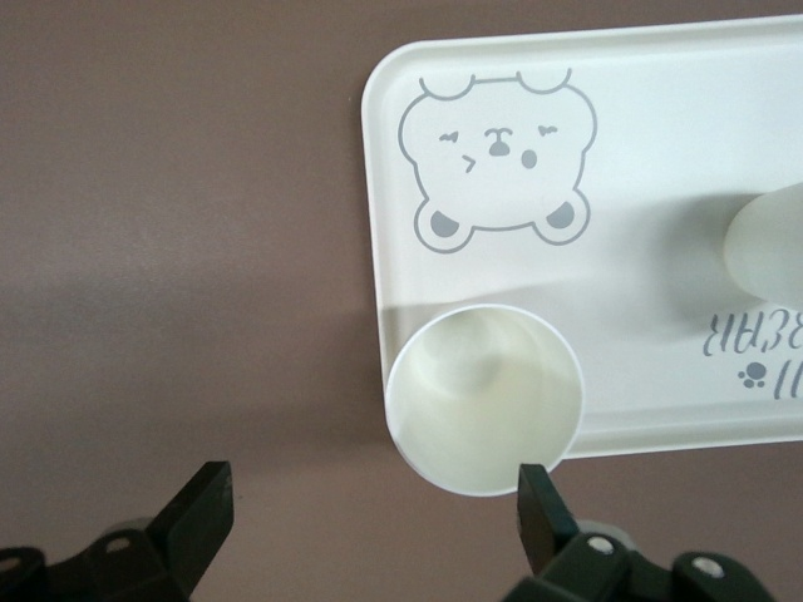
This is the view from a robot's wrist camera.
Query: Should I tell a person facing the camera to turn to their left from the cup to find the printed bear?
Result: No
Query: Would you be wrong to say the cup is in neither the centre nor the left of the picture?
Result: No
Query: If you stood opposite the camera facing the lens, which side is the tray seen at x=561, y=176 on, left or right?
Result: Left
